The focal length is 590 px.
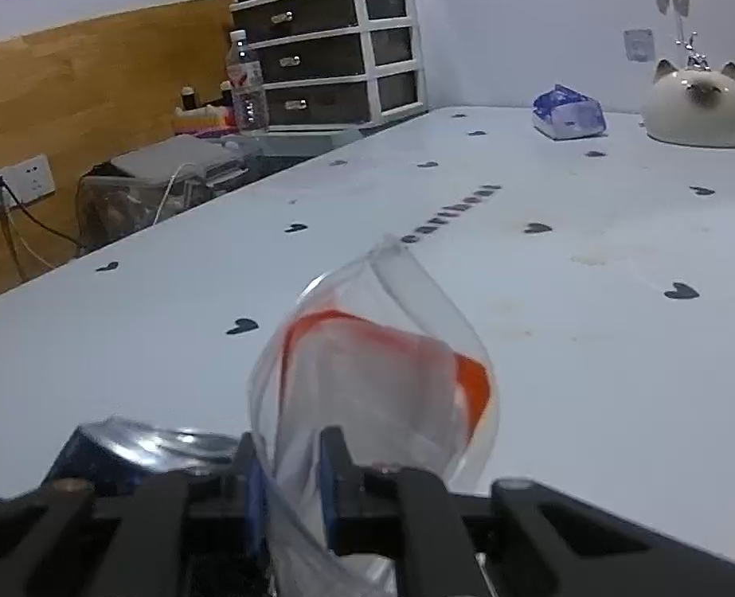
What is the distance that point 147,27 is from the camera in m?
1.254

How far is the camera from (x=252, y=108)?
1.194 m

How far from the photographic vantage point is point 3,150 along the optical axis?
104.4cm

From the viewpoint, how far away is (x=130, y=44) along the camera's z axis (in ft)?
4.034

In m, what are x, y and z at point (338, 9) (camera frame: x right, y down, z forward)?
(-0.042, -0.538, 1.015)

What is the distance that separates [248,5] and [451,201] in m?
0.757

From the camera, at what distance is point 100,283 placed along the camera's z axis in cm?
56.7

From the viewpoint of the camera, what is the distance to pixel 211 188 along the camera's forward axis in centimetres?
103.8

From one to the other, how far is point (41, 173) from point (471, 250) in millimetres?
1019

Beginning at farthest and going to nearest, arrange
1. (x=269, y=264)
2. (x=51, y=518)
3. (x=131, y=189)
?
(x=131, y=189) → (x=269, y=264) → (x=51, y=518)

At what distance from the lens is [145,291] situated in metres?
0.532

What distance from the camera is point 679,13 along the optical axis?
83.1 centimetres

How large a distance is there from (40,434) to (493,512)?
34.1 cm

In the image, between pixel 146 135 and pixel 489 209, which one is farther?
pixel 146 135

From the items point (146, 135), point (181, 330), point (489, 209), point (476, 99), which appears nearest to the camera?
point (181, 330)

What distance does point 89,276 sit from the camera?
591 mm

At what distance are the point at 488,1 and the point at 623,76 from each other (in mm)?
302

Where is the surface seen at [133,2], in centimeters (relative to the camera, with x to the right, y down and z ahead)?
(-54.1, -71.4, 121.2)

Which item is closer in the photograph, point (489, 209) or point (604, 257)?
point (604, 257)

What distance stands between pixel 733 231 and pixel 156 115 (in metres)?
1.248

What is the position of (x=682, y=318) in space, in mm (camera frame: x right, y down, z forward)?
(218, 13, 367)

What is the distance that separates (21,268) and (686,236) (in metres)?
1.216

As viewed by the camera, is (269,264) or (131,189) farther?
(131,189)
